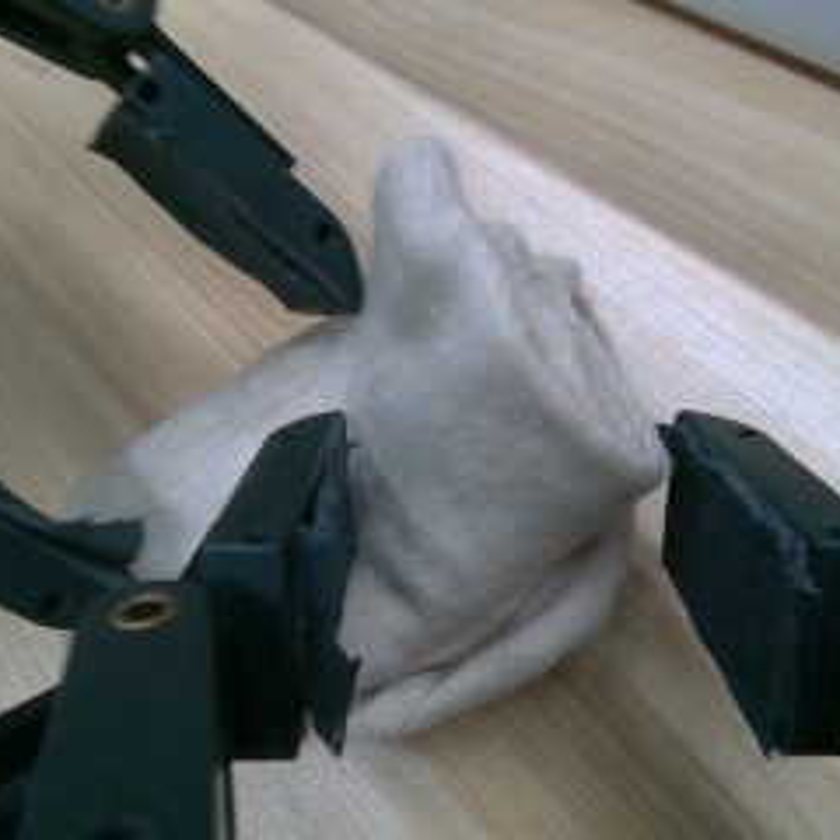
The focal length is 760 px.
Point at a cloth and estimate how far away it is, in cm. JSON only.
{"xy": [474, 435], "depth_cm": 7.4}
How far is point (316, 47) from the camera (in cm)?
18.1
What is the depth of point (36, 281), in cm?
16.8
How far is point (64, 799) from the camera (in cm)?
4.4
